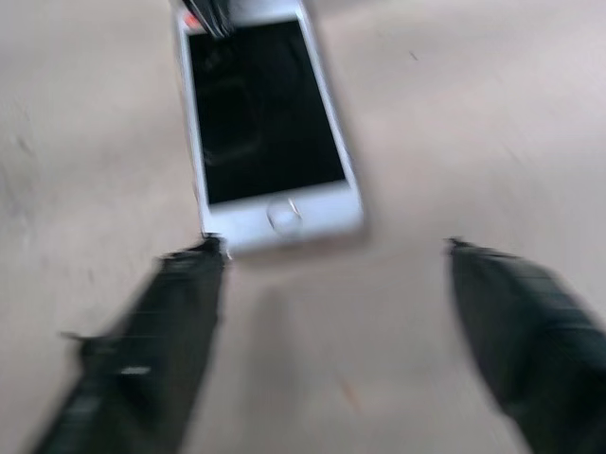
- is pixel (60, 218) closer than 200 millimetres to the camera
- Yes.
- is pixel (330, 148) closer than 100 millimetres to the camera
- No.
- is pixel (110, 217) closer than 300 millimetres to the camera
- Yes.
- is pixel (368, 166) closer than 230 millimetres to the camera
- Yes.
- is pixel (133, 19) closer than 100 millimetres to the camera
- No.
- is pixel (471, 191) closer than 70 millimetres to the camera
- No.
